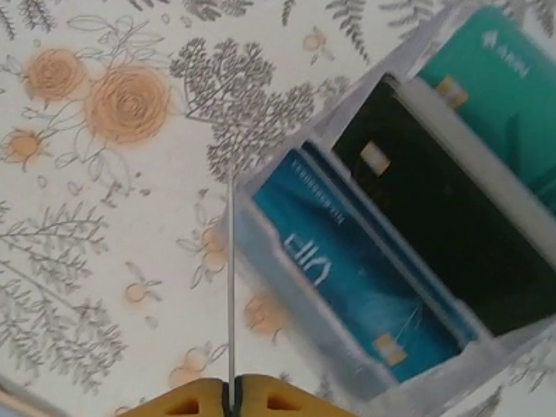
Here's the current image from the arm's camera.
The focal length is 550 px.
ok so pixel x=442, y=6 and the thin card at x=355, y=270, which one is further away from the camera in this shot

pixel x=442, y=6

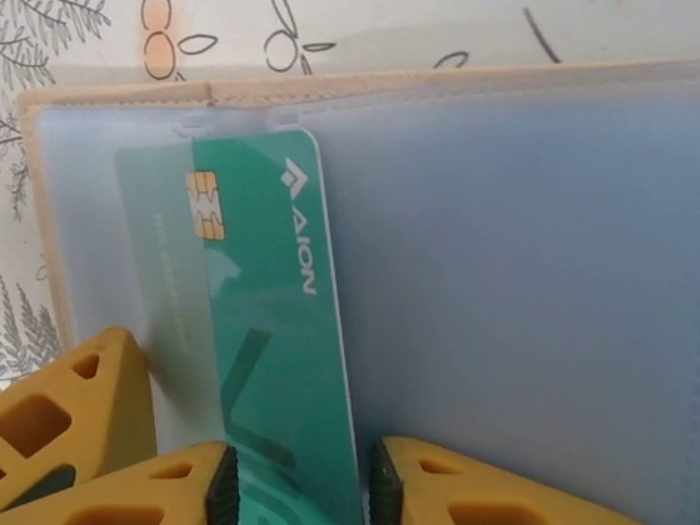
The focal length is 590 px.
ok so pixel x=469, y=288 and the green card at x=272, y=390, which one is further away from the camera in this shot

the green card at x=272, y=390

